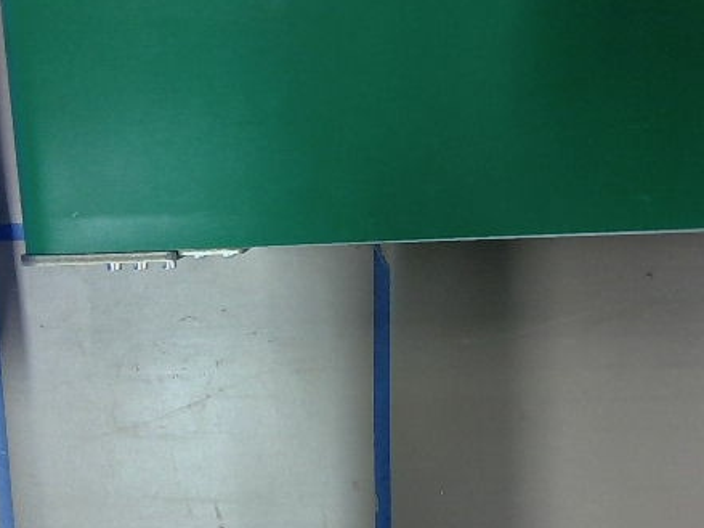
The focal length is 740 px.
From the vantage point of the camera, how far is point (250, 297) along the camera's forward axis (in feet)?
1.47

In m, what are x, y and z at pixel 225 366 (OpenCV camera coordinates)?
(-0.078, 0.063, 0.450)

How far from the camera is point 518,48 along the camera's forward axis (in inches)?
14.52

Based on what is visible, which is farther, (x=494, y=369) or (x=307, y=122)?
(x=494, y=369)

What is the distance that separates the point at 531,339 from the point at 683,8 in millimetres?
195

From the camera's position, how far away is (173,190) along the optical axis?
370mm

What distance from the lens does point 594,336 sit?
1.493ft

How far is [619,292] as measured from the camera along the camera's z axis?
45.3 cm

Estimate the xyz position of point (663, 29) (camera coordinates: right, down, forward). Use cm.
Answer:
(15.0, -11.3, 37.1)

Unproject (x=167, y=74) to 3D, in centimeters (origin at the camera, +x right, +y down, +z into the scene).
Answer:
(-9.0, -9.2, 36.5)

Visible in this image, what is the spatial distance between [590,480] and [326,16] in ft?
1.04

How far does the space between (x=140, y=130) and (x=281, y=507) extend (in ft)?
0.81

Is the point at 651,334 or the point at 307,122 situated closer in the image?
the point at 307,122

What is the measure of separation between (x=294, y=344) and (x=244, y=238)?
0.10 meters

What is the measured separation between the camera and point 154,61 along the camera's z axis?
36.4cm

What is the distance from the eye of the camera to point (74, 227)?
0.37 m

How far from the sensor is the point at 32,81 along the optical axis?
0.36 meters

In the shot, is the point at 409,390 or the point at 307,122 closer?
the point at 307,122

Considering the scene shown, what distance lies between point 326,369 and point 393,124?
161 mm

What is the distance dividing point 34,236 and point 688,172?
0.33 m

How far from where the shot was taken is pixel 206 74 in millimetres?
366
